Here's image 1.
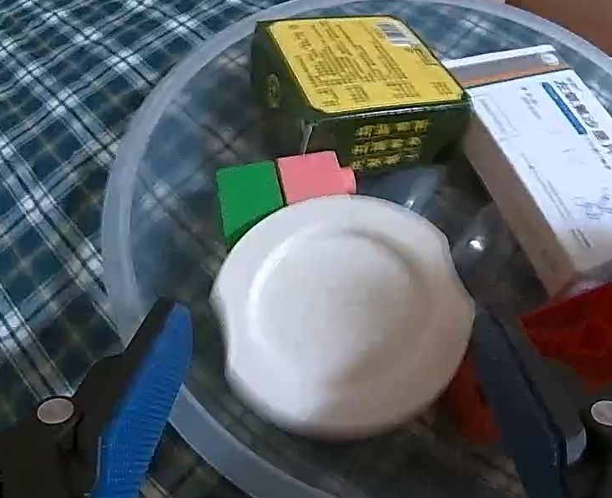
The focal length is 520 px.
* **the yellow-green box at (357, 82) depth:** 17 cm
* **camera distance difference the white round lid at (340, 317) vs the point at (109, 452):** 6 cm
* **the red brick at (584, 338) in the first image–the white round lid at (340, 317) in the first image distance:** 8 cm
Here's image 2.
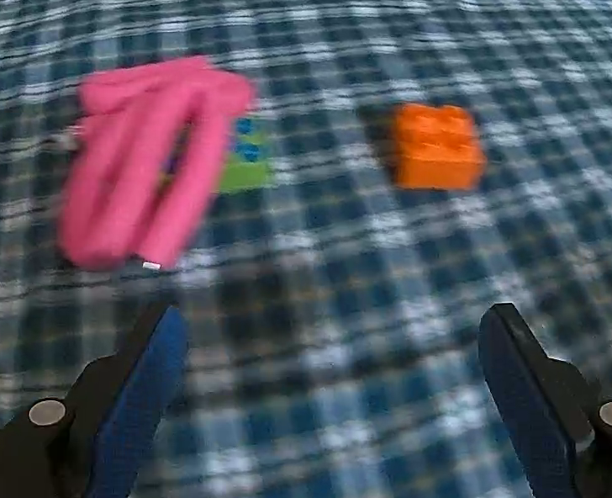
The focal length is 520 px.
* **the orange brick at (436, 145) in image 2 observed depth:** 20 cm
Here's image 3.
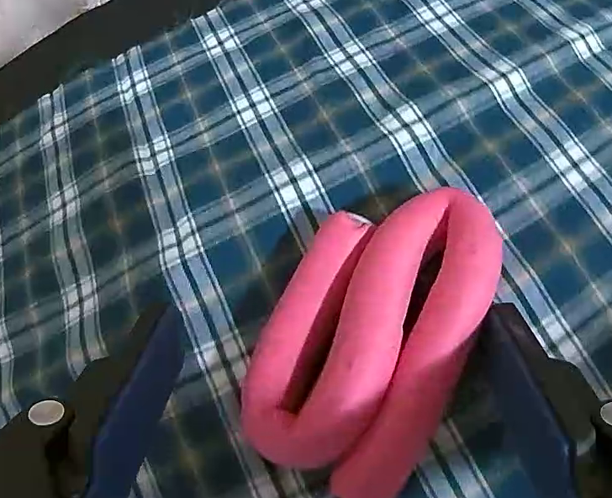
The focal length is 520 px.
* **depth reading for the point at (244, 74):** 18 cm
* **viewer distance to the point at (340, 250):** 13 cm
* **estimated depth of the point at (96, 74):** 20 cm
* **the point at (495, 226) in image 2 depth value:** 21 cm
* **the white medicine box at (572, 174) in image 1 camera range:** 17 cm
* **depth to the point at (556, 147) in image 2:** 23 cm
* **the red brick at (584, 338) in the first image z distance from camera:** 14 cm
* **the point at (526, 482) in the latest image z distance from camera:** 11 cm
